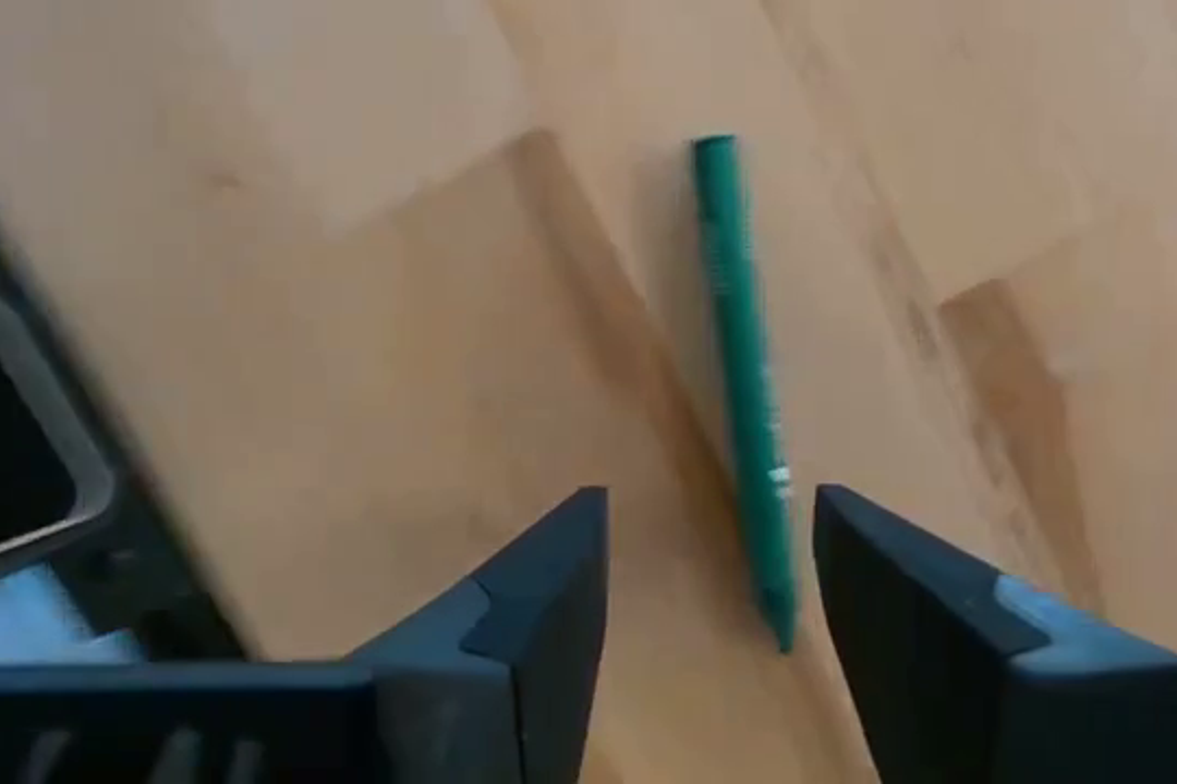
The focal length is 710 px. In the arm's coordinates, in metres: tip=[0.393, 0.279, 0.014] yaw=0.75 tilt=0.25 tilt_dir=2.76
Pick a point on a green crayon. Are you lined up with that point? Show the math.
Green crayon: at (739, 382)
Spot straight below the gripper: (723, 489)
Gap right in the picture ≈ 0.003 m
Gap up in the picture ≈ 0.019 m
Picture right, in the arm's axes = (cos(yaw), sin(yaw)) = (cos(0.75), sin(0.75)) = (0.732, 0.682)
Picture up, in the arm's axes = (-sin(yaw), cos(yaw)) = (-0.682, 0.732)
Move = gap right · picture right + gap up · picture up = 0.003 · (0.732, 0.682) + 0.019 · (-0.682, 0.732) = (-0.011, 0.016) m
Target = tip + move = (0.393, 0.279) + (-0.011, 0.016) = (0.382, 0.295) m
Length of the move = √((-0.011)² + 0.016²) = 0.019 m
Lined up (within 0.02 m)? 0.019 < 0.02, so yes
